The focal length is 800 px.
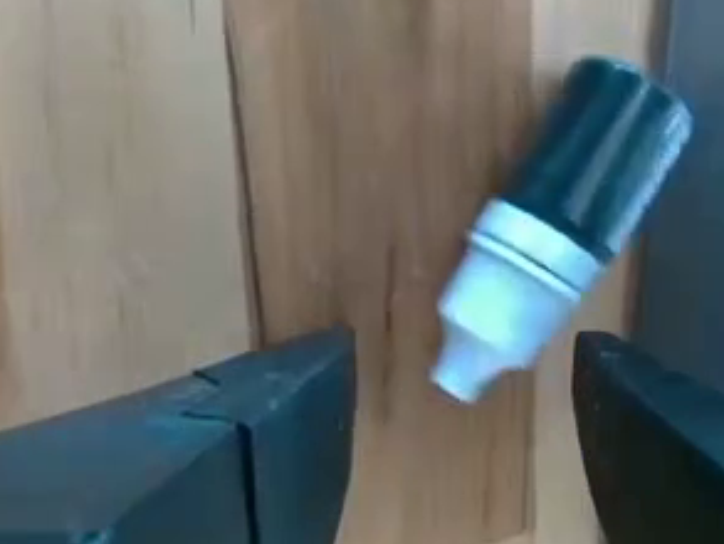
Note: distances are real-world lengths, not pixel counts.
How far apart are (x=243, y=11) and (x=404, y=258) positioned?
0.126 feet

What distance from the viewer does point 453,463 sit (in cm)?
12.0

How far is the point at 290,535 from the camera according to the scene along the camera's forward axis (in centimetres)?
7.3

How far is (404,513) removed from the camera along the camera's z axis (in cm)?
11.9

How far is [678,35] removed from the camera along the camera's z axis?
11.5 cm

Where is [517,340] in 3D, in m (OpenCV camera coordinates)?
(0.019, 0.008, 0.096)

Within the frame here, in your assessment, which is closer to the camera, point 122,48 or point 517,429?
point 122,48

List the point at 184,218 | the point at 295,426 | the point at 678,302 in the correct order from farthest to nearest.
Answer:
the point at 678,302 > the point at 184,218 > the point at 295,426

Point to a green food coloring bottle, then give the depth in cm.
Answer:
(564, 218), 9.4 cm

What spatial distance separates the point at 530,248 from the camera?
0.307 ft

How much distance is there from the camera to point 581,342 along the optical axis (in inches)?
4.02

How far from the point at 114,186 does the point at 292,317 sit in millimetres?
28

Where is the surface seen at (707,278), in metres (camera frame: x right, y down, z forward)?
(0.051, 0.001, 0.116)

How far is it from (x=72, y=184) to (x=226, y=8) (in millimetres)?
27

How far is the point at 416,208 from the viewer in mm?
108

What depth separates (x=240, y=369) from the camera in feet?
0.284

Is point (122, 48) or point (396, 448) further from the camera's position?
point (396, 448)

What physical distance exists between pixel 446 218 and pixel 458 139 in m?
0.011
